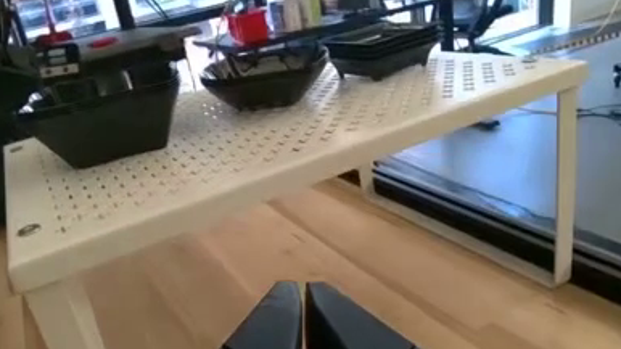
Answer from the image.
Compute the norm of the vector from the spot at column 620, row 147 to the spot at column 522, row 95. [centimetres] It's about 274.7 centimetres.
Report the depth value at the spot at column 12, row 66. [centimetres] Maybe 46.3 centimetres.
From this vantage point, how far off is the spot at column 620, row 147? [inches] About 105.3 inches.
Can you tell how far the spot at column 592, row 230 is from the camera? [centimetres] The depth is 203.4 centimetres.
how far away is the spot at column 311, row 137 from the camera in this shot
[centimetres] The depth is 26.8 centimetres.
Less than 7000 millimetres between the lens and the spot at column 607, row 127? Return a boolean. true
